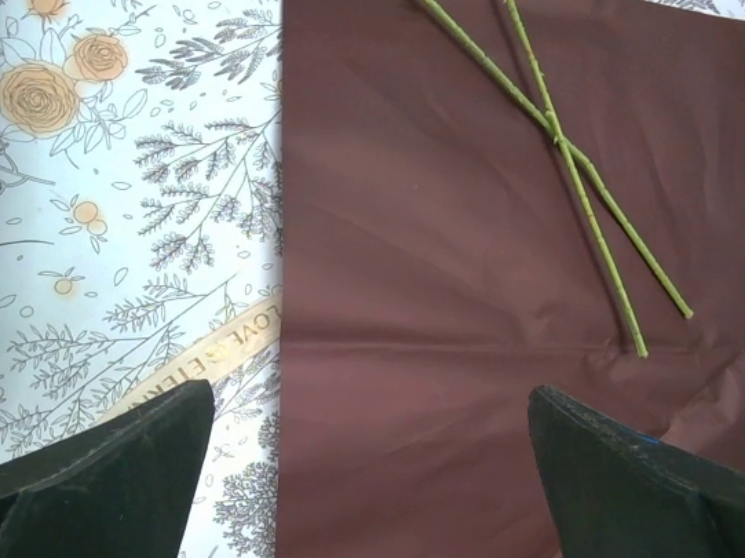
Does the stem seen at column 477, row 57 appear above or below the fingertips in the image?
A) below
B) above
B)
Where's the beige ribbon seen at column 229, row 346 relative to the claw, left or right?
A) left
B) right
A)
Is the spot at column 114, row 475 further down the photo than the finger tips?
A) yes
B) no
A)
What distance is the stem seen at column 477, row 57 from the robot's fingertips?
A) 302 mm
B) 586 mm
A)
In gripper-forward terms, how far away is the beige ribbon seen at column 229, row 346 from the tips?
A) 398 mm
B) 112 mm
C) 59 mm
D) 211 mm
B)
